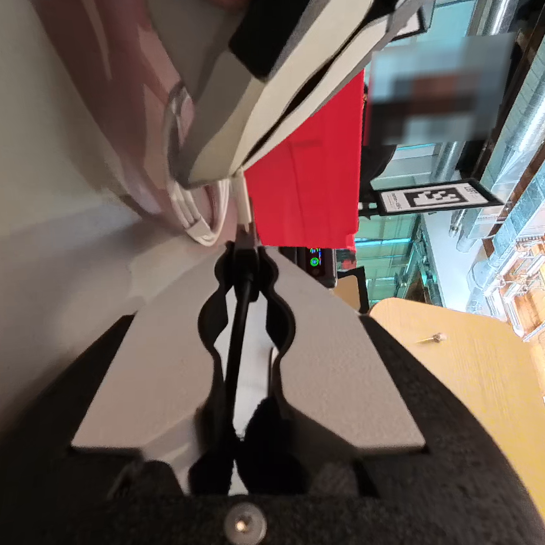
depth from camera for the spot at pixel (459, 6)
482.8 cm

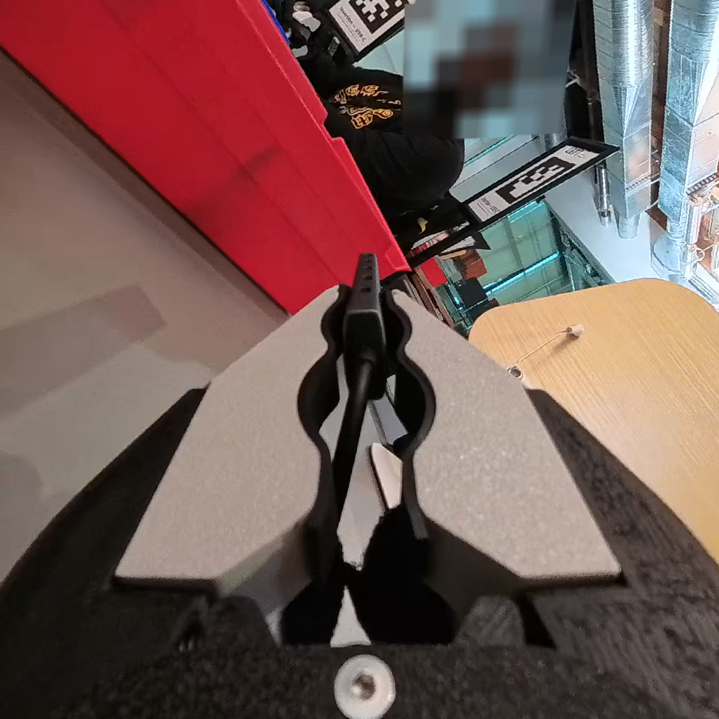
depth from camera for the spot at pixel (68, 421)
16.0 cm

